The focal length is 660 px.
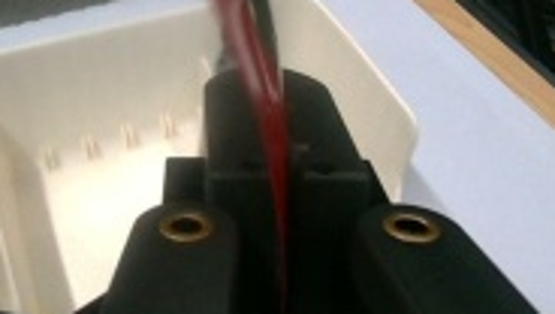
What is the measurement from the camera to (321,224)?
0.081m

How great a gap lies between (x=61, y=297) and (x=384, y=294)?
0.990ft

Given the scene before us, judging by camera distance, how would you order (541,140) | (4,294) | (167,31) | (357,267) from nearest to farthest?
(357,267) < (4,294) < (167,31) < (541,140)

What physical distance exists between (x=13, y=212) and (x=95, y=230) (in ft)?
0.152

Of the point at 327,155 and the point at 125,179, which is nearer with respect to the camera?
the point at 327,155

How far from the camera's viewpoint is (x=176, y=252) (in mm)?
68

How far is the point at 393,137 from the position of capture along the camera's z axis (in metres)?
0.335

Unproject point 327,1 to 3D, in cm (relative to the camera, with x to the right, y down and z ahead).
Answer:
(3.9, -12.5, 52.5)

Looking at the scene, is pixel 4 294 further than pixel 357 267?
Yes

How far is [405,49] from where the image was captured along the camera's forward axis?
19.45 inches

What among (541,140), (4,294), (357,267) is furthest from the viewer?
(541,140)

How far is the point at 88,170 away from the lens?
0.392 meters

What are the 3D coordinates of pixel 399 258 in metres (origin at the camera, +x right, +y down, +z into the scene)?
(0.012, 0.010, 0.068)

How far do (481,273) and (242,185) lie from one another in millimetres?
27

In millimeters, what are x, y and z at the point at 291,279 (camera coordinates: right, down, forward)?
(1, 15, 83)

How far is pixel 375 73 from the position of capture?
1.105 feet

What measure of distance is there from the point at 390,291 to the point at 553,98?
1.555 ft

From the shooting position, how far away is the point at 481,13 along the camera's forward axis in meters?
1.561

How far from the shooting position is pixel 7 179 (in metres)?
0.356

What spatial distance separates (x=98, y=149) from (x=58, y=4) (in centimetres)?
122.2

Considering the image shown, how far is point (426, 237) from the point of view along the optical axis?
72 mm

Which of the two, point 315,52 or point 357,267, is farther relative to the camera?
point 315,52
